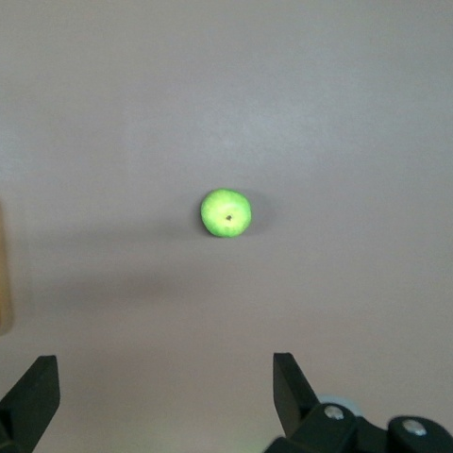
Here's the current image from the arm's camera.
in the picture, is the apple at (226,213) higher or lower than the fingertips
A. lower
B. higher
B
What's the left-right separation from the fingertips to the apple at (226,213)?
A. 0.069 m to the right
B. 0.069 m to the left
A
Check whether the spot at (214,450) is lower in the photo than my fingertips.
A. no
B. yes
B
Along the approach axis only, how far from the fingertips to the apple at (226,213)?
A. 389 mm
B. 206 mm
A
